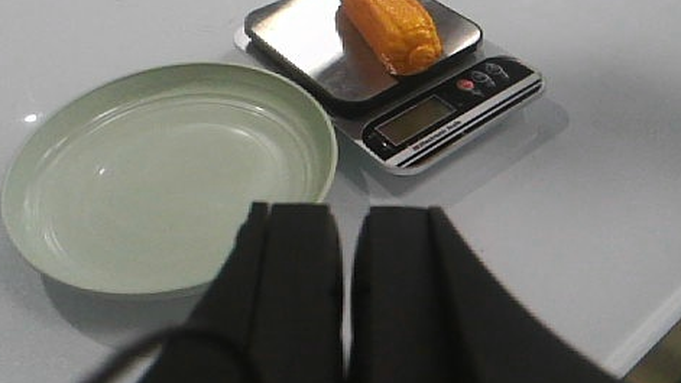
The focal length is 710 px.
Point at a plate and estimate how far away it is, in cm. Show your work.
Position in the image: (126, 198)
Edge pixels: (34, 267), (291, 82)
Size in pixels = √((291 − 34)² + (267 − 82)²) = 317 px
True size ≈ 19.4 cm
Distance = focal length × true size ÷ size in pixels = 710 × 19.4 ÷ 317 = 43.5 cm
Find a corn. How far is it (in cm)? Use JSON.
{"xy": [393, 22], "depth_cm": 46.2}
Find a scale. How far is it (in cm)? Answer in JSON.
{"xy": [409, 122], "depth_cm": 46.2}
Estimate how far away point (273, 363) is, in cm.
7.9
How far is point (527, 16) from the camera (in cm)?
60.8
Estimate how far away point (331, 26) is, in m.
0.530
